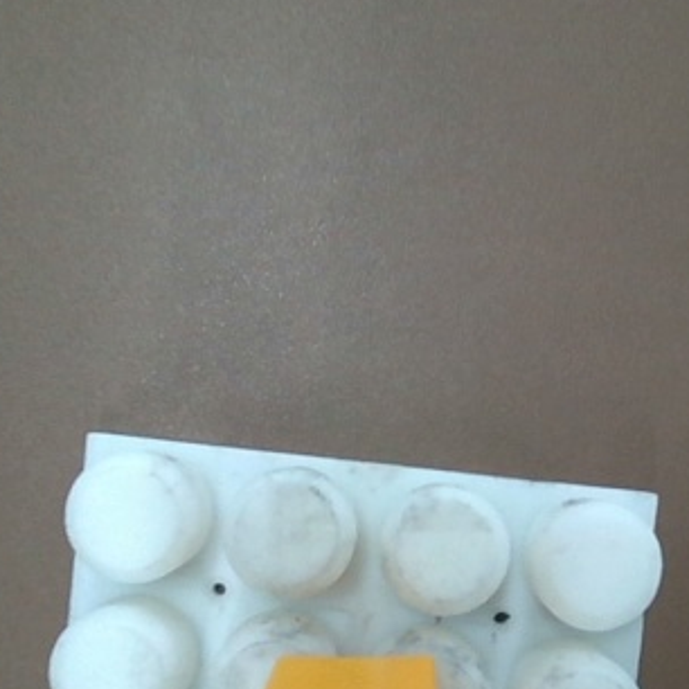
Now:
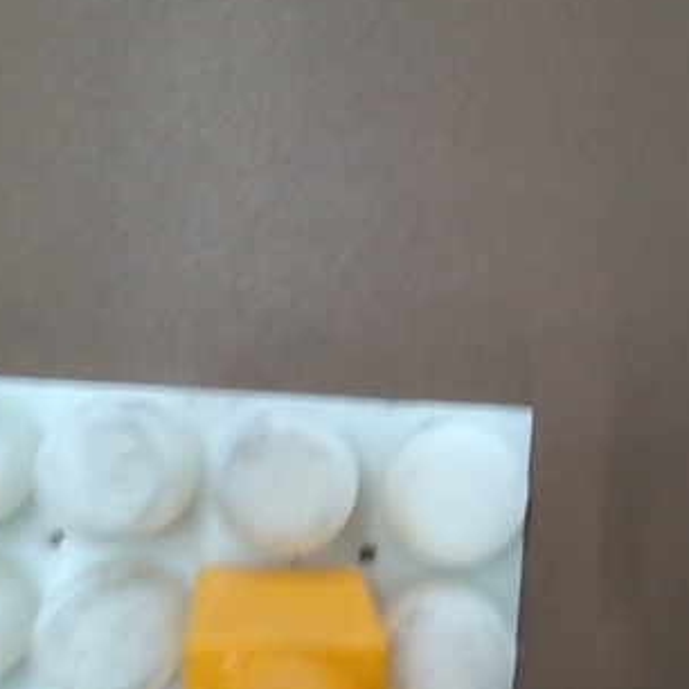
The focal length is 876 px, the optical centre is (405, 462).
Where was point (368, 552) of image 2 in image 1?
[502, 617]
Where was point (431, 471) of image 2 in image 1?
[577, 546]
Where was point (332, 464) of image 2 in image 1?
[492, 535]
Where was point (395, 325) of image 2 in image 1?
[536, 410]
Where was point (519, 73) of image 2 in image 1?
[656, 193]
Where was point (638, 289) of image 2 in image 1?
out of view
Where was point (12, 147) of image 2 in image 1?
[206, 237]
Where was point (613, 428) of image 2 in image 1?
out of view
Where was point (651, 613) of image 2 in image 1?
out of view
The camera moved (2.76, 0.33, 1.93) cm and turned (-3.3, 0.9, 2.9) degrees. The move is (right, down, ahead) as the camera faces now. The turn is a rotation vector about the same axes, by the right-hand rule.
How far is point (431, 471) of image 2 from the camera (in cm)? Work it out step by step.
Match in image 1: (577, 546)
Lens distortion: small
Without the rotation = (577, 546) rotated by (3.3, -0.9, -2.9) degrees = (565, 487)
Shift in x = 565 - 431 = 134 px
Pixels from centre = 565 - 405 = 160 px
Depth = (focal length * move right - pixels from centre * move ahead) / shift = (876 * 2.76 - 160 * 1.93) / 134 = (2417.76 - 308.8) / 134 = 2108.96 / 134 = 15.7 cm
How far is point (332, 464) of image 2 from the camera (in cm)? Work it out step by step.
Match in image 1: (492, 535)
Lens distortion: small
Without the rotation = (492, 535) rotated by (3.3, -0.9, -2.9) degrees = (480, 480)
Shift in x = 480 - 332 = 148 px
Pixels from centre = 480 - 405 = 75 px
Depth = (focal length * move right - pixels from centre * move ahead) / shift = (876 * 2.76 - 75 * 1.93) / 148 = (2417.76 - 144.75) / 148 = 2273.01 / 148 = 15.4 cm
